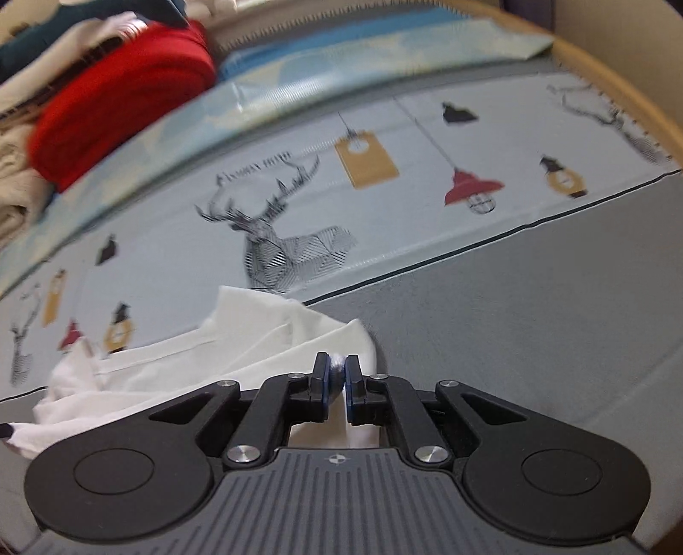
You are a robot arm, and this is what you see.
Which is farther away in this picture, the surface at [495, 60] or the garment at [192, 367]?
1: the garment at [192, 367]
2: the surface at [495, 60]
2: the surface at [495, 60]
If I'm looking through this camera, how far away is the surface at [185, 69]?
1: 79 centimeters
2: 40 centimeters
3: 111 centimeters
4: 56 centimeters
4: 56 centimeters
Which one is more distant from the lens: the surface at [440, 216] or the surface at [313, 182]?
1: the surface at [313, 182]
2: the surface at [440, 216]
1: the surface at [313, 182]
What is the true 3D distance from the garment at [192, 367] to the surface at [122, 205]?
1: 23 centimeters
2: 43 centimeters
2: 43 centimeters
